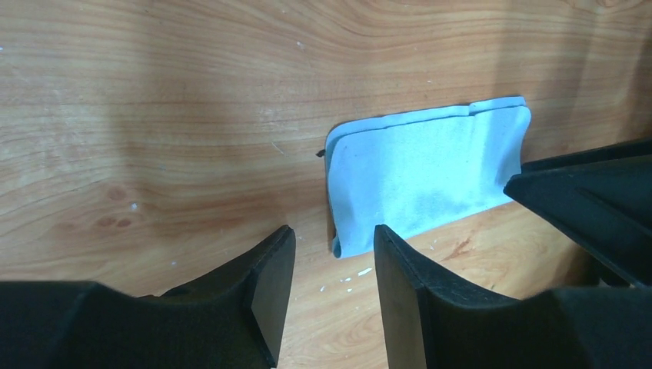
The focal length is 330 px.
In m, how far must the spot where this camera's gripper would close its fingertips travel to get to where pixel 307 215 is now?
0.013

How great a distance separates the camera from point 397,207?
0.177 meters

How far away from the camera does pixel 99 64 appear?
0.101 m

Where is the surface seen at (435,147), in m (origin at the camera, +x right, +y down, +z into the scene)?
(0.055, -0.022, 0.176)

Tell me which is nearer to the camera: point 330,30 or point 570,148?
point 330,30

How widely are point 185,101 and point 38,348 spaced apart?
0.328 feet

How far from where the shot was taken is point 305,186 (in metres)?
0.150

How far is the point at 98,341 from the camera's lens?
0.110 feet

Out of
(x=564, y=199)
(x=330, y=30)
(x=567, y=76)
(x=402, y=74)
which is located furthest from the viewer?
(x=567, y=76)

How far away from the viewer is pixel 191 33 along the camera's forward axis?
0.110m

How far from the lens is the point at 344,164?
6.04 inches

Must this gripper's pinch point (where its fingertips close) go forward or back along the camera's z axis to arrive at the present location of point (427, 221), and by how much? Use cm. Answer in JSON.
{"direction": "forward", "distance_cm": 4.1}

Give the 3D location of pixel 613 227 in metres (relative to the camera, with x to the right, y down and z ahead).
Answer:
(0.143, 0.020, 0.166)

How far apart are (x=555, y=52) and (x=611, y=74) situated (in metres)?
0.075

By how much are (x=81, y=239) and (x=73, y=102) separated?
0.047 meters

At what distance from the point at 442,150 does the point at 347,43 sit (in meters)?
0.079

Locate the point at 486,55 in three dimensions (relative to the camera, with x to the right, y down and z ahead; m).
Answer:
(0.082, -0.070, 0.174)

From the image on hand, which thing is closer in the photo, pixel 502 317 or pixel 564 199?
pixel 502 317

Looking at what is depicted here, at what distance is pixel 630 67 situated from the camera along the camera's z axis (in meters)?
0.244

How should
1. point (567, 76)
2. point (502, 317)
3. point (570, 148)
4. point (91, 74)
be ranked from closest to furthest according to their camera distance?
point (502, 317) < point (91, 74) < point (567, 76) < point (570, 148)

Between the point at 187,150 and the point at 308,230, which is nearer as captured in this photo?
the point at 187,150

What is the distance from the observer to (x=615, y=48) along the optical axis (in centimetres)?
22.6

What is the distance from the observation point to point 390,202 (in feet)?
0.571

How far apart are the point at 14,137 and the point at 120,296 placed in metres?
0.097

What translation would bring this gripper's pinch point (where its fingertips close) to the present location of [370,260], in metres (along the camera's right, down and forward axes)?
(0.022, 0.022, 0.036)

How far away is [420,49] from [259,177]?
0.310 ft

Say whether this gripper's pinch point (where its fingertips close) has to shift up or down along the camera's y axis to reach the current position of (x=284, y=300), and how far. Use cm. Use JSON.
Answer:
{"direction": "down", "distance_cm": 2.7}
